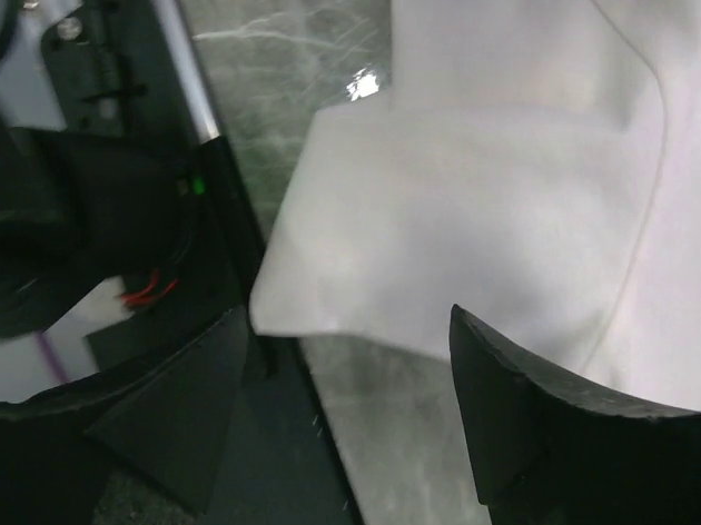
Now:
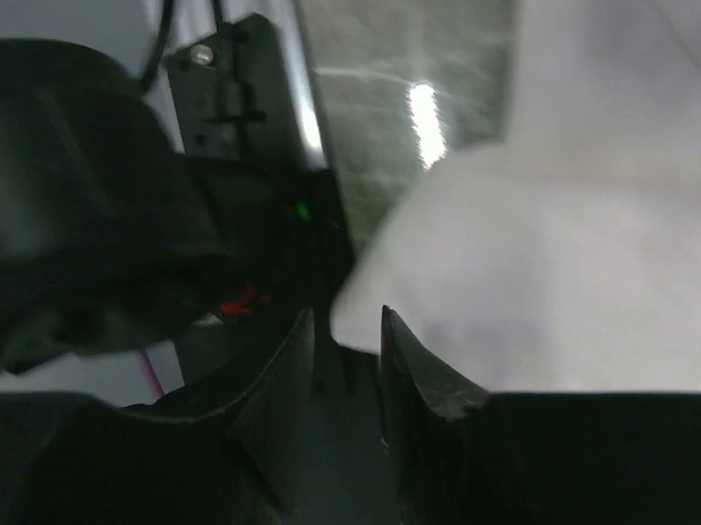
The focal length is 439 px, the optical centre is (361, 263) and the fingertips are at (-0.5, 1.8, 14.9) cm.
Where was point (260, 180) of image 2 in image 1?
[146, 153]
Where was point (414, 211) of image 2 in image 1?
[309, 170]
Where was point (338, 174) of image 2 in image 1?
[232, 143]
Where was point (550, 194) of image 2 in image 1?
[444, 131]
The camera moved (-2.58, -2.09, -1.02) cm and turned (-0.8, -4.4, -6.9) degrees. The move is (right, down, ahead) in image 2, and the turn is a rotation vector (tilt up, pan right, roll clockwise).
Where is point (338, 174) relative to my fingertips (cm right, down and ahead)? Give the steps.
Match in image 1: (232, 143)
Lens distortion: small
Without the rotation = (232, 143) rotated by (0.8, 4.4, 6.9) degrees = (283, 126)
Shift in x = 283 - 338 = -55 px
Pixels from centre = 283 - 361 = -78 px
Depth = (focal length * move right - pixels from centre * move ahead) / shift = (439 * (-2.58) - (-78) * (-1.02)) / (-55) = (-1132.62 - 79.56) / (-55) = -1212.18 / (-55) = 22.0 cm
Right of the camera = (x - centre x) * depth / focal length = (338 - 361) * 22.0 / 439 = -1.2 cm
Down from the camera = (y - centre y) * depth / focal length = (174 - 263) * 22.0 / 439 = -4.5 cm
Offset = (right, down, depth) - fingertips = (-1.2, -4.5, 22.0) - (-0.5, 1.8, 14.9) = (-0.7, -6.3, 7.1) cm
If I closed now, would that point be between the fingertips? no
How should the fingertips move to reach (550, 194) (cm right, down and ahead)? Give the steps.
Match in image 1: (444, 131)
Lens distortion: small
Without the rotation = (444, 131) rotated by (0.8, 4.4, 6.9) degrees = (496, 135)
Shift in y = 135 - 194 = -59 px
Pixels from centre = 135 - 263 = -128 px
Depth = (focal length * move down - pixels from centre * move ahead) / shift = (439 * (-2.09) - (-128) * (-1.02)) / (-59) = (-917.51 - 130.56) / (-59) = -1048.07 / (-59) = 17.8 cm
Right of the camera = (x - centre x) * depth / focal length = (550 - 361) * 17.8 / 439 = 7.7 cm
Down from the camera = (y - centre y) * depth / focal length = (194 - 263) * 17.8 / 439 = -2.8 cm
Offset = (right, down, depth) - fingertips = (7.7, -2.8, 17.8) - (-0.5, 1.8, 14.9) = (8.2, -4.6, 2.9) cm
If I closed now, would that point be between the fingertips? no
